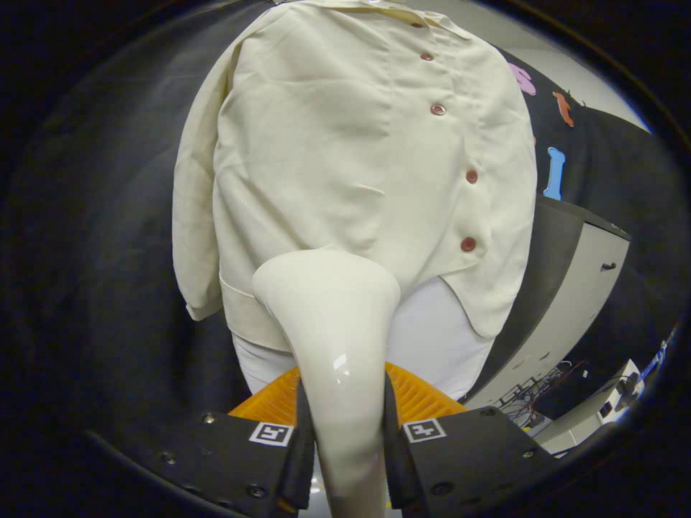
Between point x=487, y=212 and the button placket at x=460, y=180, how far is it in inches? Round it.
2
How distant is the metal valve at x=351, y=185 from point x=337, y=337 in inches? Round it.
No metal valve visible
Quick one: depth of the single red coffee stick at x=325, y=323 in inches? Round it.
No single red coffee stick visible
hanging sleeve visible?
Yes
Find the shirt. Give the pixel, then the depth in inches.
x=345, y=151, 6in
